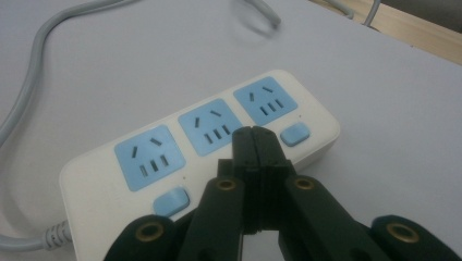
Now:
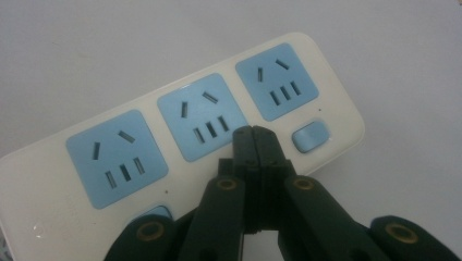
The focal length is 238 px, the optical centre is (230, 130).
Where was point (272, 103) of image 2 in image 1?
[262, 114]
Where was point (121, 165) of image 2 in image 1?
[151, 161]
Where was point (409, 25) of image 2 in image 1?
[372, 63]
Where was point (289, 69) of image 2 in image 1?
[273, 92]
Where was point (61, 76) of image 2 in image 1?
[111, 118]
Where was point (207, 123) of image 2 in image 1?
[214, 130]
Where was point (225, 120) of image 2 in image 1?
[227, 127]
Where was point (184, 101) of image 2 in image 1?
[197, 117]
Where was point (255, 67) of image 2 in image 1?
[247, 93]
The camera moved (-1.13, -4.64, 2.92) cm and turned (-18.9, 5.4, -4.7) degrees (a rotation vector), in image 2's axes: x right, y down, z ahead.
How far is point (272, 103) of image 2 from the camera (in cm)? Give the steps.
Same point in image 1: (262, 114)
Lens distortion: small
With the camera's turn undone = (262, 114) rotated by (18.9, -5.4, 4.7) degrees = (246, 33)
Disparity in y = 33 − 103 = -70 px
Pixels from centre = 33 − 130 = -97 px
Depth = (focal length × move down − pixels from centre × move ahead) ÷ disparity = (238 × (-4.64) − (-97) × 2.92) ÷ (-70) = (-1104.32 − (-283.24)) ÷ (-70) = -821.08 ÷ (-70) = 11.7 cm
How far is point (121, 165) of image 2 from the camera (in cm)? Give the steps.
Same point in image 1: (151, 161)
Lens distortion: small
With the camera's turn undone = (151, 161) rotated by (18.9, -5.4, 4.7) degrees = (124, 73)
Disparity in y = 73 − 165 = -92 px
Pixels from centre = 73 − 130 = -57 px
Depth = (focal length × move down − pixels from centre × move ahead) ÷ disparity = (238 × (-4.64) − (-57) × 2.92) ÷ (-92) = (-1104.32 − (-166.44)) ÷ (-92) = -937.88 ÷ (-92) = 10.2 cm
